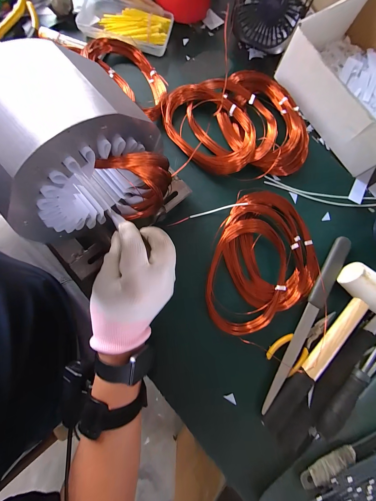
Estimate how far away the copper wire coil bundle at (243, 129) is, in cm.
34.0
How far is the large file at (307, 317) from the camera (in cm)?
29.5
